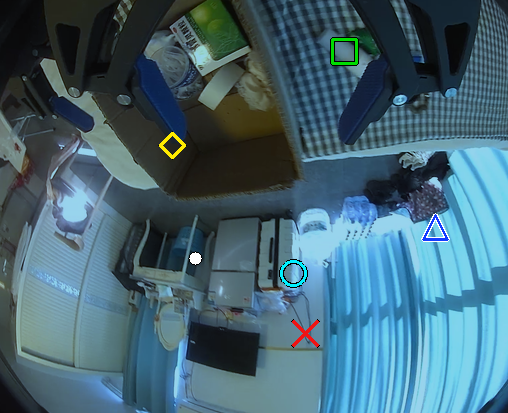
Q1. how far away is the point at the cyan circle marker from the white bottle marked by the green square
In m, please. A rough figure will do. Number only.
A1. 1.47

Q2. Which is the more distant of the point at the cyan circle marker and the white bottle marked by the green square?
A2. point at the cyan circle marker

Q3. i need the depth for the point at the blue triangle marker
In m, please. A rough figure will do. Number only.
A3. 1.18

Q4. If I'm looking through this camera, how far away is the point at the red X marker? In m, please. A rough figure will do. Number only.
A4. 1.47

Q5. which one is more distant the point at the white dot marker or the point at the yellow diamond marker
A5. point at the white dot marker

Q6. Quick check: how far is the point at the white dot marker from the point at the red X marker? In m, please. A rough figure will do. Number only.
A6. 1.32

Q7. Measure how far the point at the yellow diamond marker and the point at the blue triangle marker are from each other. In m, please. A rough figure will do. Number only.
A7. 1.85

